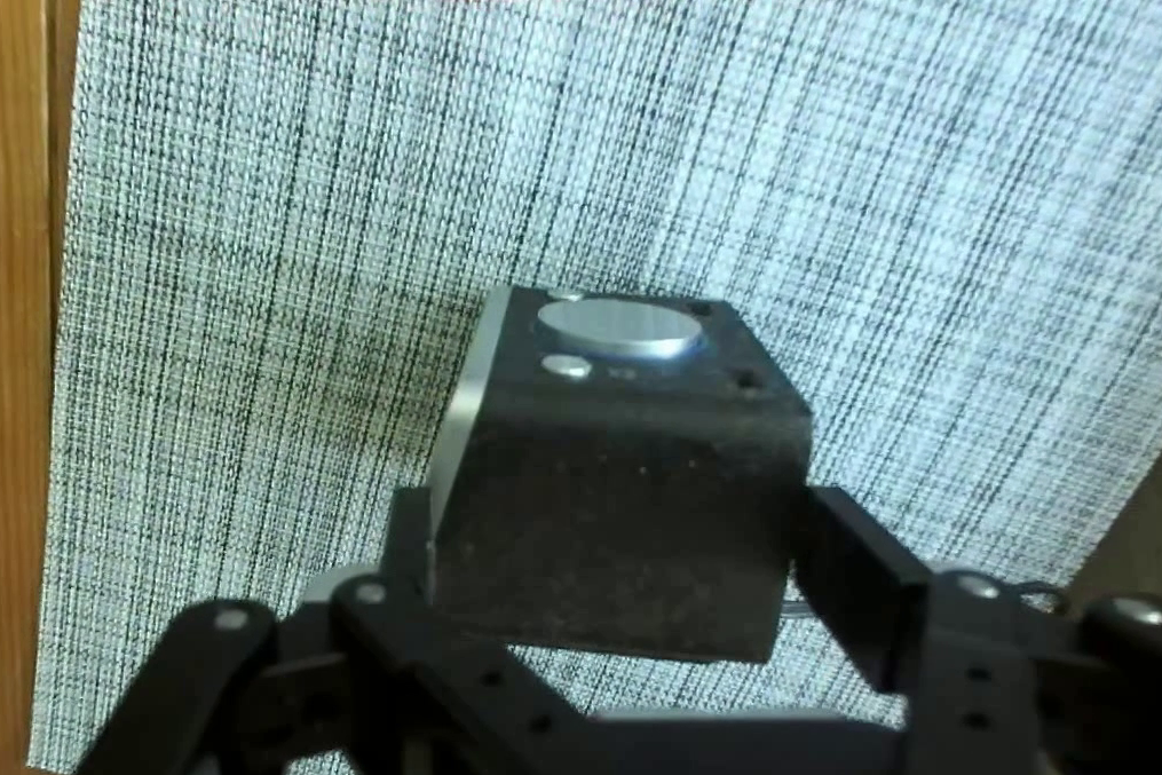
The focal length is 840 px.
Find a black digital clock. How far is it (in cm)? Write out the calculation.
Pixel: (624, 492)
Endpoints: (433, 453), (799, 492)
Size in the image = sqrt((799 - 433)^2 + (492 - 453)^2) = 368 px
True size ≈ 6.8 cm
Depth = focal length * true size / size in the image = 840 * 6.8 / 368 = 15.5 cm
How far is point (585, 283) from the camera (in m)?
0.254
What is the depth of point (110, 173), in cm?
25.3
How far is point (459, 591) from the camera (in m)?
0.159
